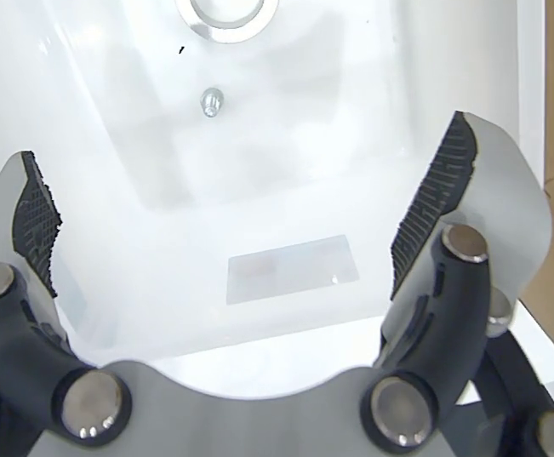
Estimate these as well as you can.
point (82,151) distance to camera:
231 mm
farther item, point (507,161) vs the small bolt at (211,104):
the small bolt at (211,104)
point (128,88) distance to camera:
209 mm
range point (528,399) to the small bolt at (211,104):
180 mm
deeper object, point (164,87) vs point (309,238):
point (309,238)
